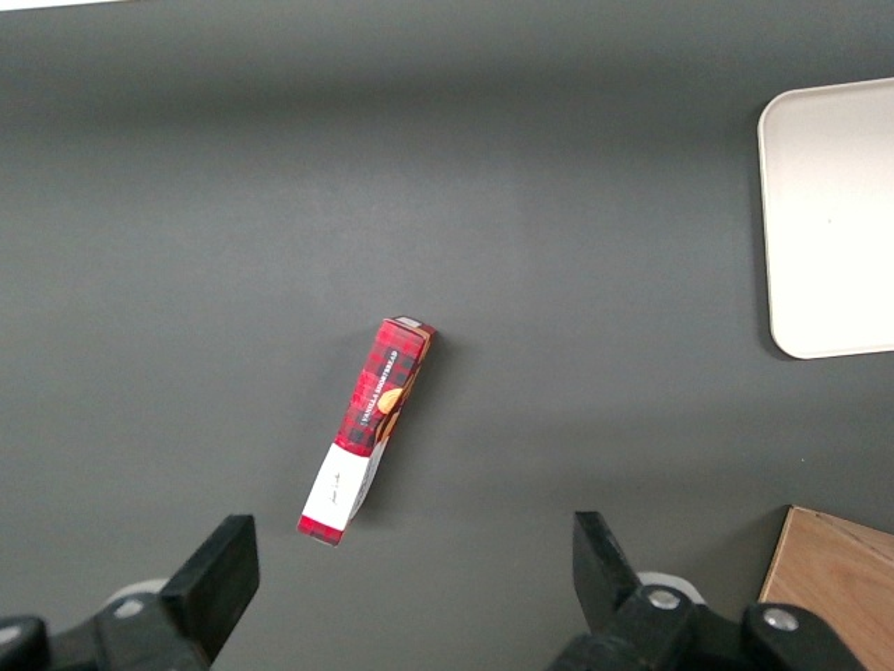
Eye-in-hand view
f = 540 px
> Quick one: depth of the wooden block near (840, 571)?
about 47.8 cm
